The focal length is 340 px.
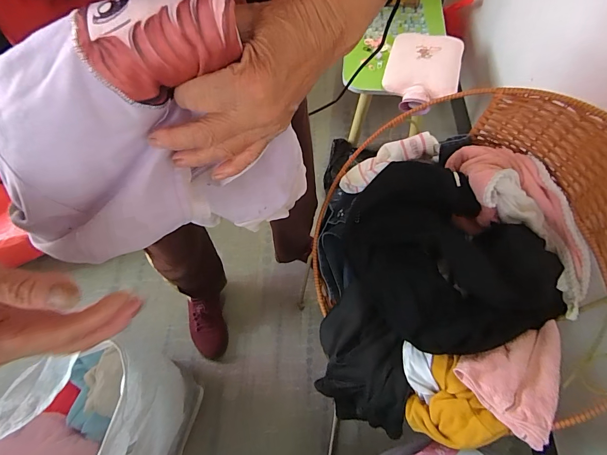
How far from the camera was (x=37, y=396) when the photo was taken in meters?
0.61

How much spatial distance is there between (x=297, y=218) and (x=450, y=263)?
0.33 metres

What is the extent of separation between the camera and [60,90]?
8.00 inches

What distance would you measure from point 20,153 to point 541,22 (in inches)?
37.14

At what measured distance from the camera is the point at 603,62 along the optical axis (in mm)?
595

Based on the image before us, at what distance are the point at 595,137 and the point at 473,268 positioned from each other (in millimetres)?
240

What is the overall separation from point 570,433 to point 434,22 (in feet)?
3.53

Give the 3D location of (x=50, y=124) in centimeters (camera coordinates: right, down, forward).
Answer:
(-15.6, -6.4, 21.2)

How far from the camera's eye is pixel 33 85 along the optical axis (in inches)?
8.14

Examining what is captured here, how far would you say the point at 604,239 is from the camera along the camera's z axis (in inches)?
19.00

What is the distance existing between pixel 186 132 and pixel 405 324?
1.426 ft

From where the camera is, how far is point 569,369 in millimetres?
490

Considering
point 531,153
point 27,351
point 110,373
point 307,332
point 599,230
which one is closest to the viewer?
point 27,351

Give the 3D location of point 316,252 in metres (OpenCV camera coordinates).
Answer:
(0.025, 0.049, 0.671)

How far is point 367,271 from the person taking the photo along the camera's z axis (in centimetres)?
54.3

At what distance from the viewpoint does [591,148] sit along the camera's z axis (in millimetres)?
483

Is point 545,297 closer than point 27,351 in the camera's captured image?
No

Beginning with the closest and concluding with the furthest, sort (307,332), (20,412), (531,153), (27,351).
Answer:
(27,351) → (531,153) → (20,412) → (307,332)

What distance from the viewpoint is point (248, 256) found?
999 mm

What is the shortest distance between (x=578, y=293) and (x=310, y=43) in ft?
1.81

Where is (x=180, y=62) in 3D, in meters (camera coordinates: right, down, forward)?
(-0.069, -0.093, 0.193)

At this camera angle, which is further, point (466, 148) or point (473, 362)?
point (466, 148)

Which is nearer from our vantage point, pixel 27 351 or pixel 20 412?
pixel 27 351
